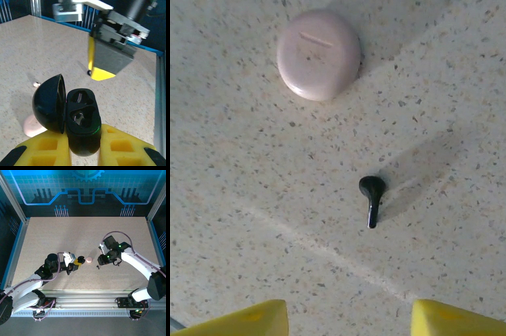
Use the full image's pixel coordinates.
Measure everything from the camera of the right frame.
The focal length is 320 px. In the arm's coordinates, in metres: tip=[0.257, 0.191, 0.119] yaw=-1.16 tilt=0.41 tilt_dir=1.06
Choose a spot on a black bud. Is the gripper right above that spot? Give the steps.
Black bud: at (371, 197)
Where the gripper would land: (392, 228)
Error right in the image ≈ -0.012 m
Error up in the image ≈ 0.020 m
Image right, in the arm's axes = (cos(yaw), sin(yaw)) = (cos(-1.16), sin(-1.16)) = (0.399, -0.917)
Image up, in the arm's axes = (-sin(yaw), cos(yaw)) = (0.917, 0.399)
Move = error right * image right + error up * image up = -0.012 * (0.399, -0.917) + 0.020 * (0.917, 0.399) = (0.014, 0.019) m
Goal = tip + move = (0.257, 0.191) + (0.014, 0.019) = (0.271, 0.210) m
Length of the move = sqrt(0.014^2 + 0.019^2) = 0.024 m
Lined up (within 0.02 m)? 0.024 >= 0.02, so no
